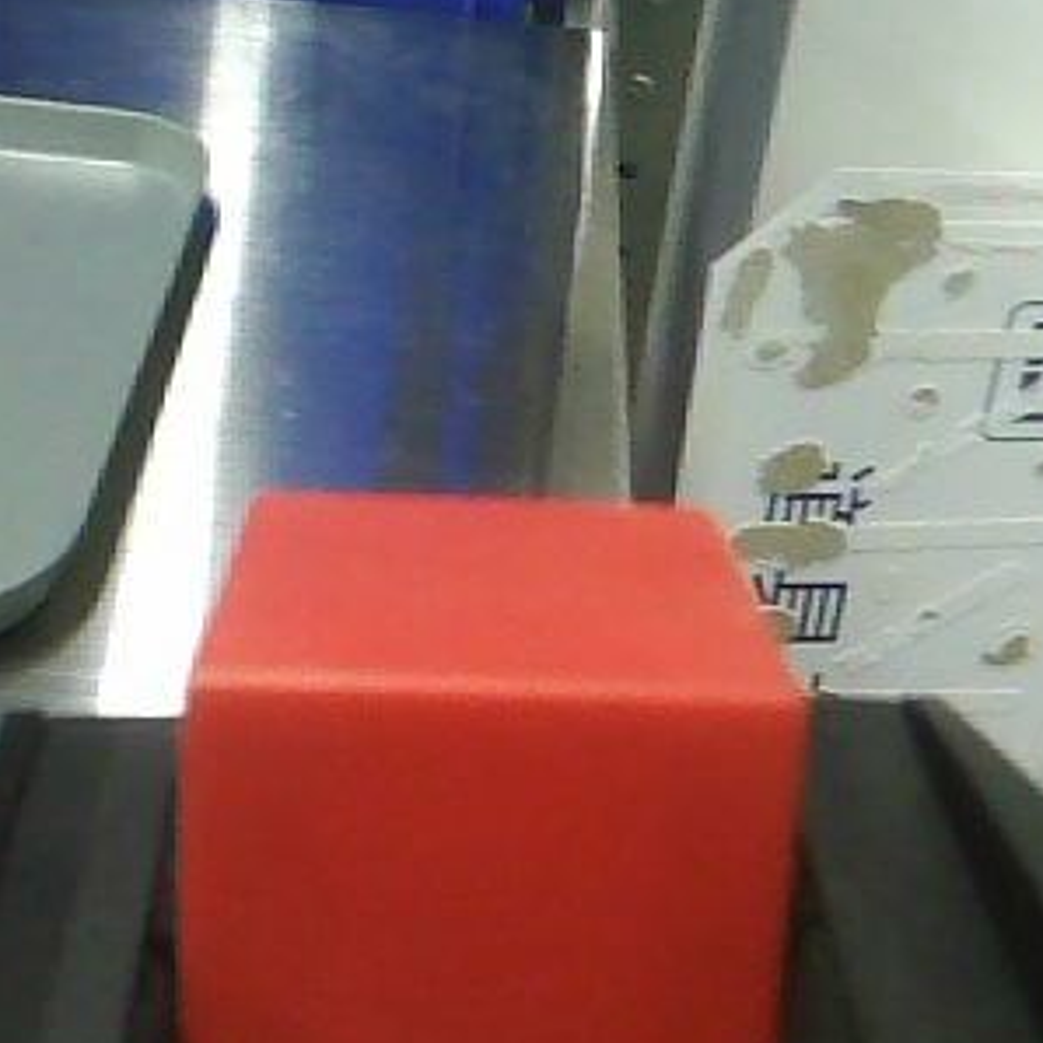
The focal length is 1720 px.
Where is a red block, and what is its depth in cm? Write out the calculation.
Location: (495, 736)
Endpoints: (184, 856), (789, 874)
Span in pixels = √((789 − 184)² + (874 − 856)²) = 605 px
True span ≈ 3.3 cm
Distance = focal length × true span ÷ span in pixels = 1720 × 3.3 ÷ 605 = 9.4 cm
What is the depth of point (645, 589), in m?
0.11
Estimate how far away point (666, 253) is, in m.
1.00
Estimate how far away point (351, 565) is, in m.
0.10
